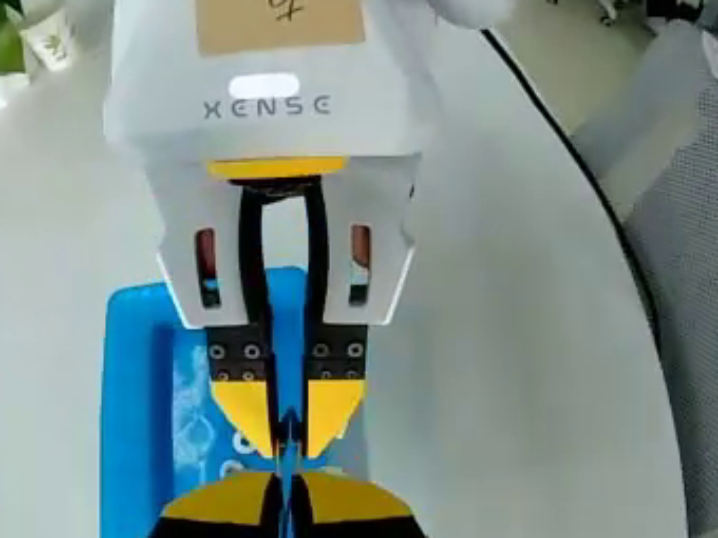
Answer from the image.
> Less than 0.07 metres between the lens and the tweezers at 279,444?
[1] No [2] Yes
1
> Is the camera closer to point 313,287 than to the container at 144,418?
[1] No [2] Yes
2
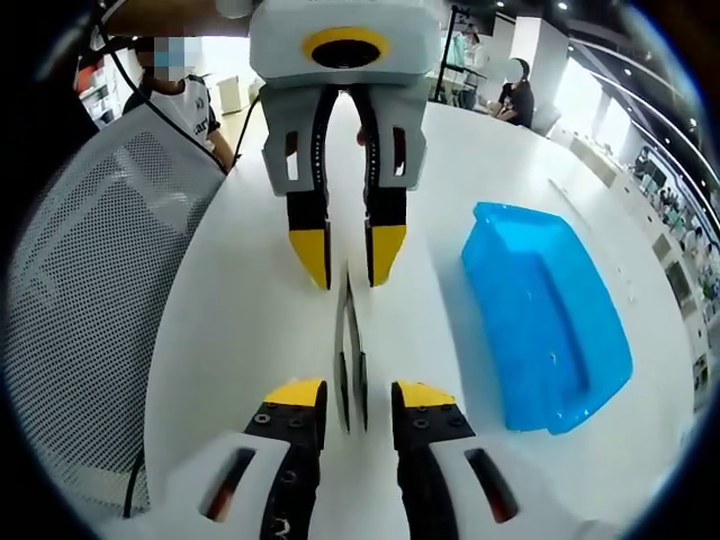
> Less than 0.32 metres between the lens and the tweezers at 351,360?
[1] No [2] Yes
2
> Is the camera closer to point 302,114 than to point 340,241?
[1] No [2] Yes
2
